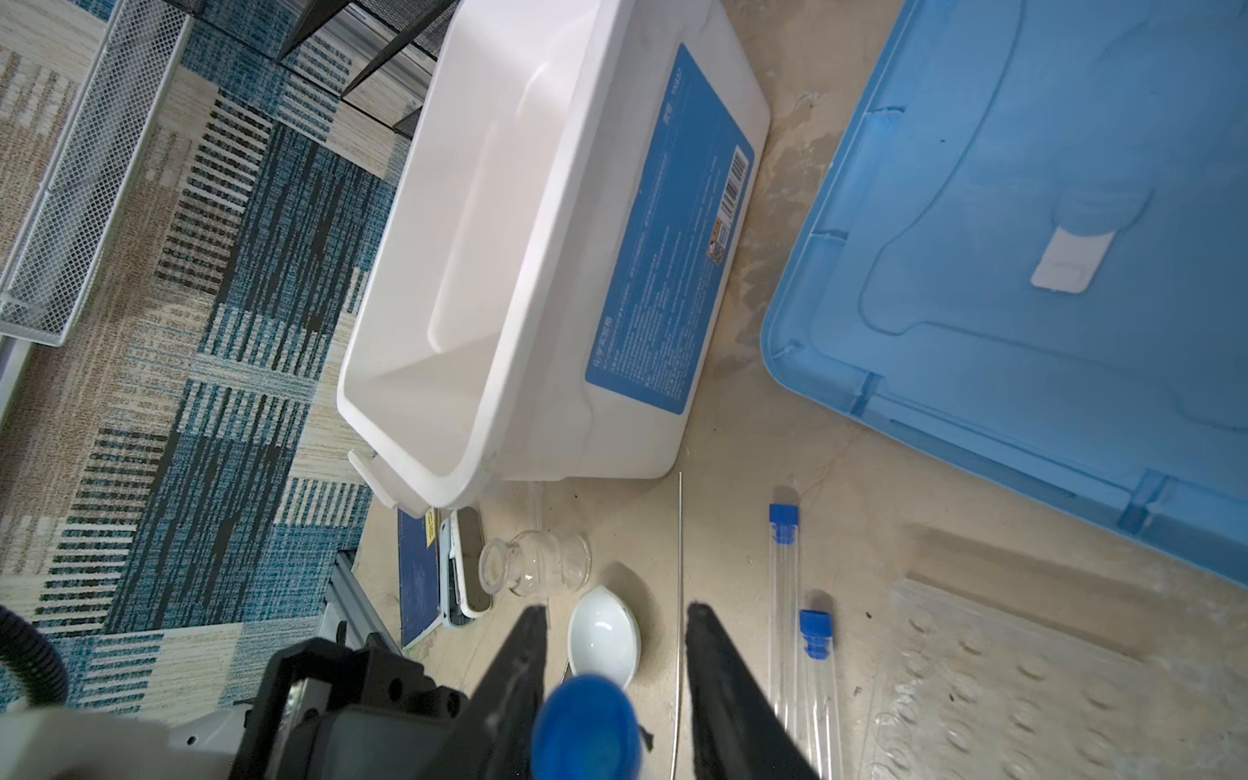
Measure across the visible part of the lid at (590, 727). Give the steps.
Real size ~ 1.8 cm
Opposite edges: (534, 727), (638, 727)
Size in the image = 638 - 534 = 104 px
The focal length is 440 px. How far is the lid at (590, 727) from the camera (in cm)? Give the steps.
Distance from the camera = focal length * real size / size in the image = 440 * 1.8 / 104 = 7.6 cm
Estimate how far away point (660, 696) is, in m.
0.288
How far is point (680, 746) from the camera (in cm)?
27.2
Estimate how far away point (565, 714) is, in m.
0.076
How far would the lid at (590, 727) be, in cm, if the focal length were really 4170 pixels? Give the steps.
Distance from the camera = focal length * real size / size in the image = 4170 * 1.8 / 104 = 72.2 cm
